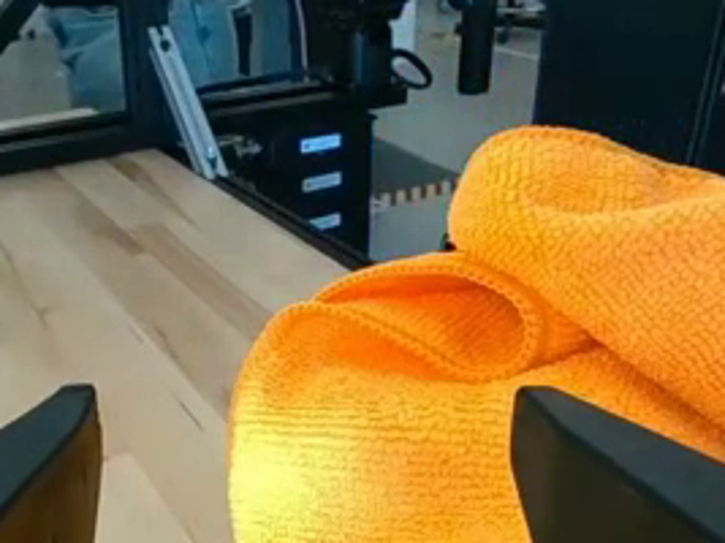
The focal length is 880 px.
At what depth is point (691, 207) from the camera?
6.74 inches

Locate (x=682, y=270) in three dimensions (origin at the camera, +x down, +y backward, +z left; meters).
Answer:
(0.000, -0.167, -0.056)

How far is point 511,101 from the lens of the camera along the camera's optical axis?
13.705 feet

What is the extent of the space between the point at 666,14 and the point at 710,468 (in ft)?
8.636

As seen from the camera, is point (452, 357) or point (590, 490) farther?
point (452, 357)

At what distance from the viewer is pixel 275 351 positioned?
0.205m

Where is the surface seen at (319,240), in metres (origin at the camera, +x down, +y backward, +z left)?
(-0.021, -0.605, 0.032)

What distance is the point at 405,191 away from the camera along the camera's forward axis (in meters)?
3.448

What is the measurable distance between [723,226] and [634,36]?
2.597 metres

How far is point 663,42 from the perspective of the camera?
2.531 meters

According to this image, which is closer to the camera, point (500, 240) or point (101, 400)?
point (500, 240)

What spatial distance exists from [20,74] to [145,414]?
0.543m

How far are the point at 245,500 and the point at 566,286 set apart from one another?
0.081 m

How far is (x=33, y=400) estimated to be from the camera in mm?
409

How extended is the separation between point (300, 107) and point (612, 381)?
0.727 meters

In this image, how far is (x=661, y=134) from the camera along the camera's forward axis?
2614mm

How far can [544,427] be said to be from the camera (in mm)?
101

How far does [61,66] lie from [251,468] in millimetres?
741

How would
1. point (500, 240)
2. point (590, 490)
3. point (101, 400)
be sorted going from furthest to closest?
point (101, 400), point (500, 240), point (590, 490)

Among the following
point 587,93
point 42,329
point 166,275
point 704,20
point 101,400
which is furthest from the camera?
point 587,93

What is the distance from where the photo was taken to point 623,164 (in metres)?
0.190

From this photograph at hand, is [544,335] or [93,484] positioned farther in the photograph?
[544,335]

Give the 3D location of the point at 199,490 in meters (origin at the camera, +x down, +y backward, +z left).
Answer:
(0.090, -0.358, 0.068)
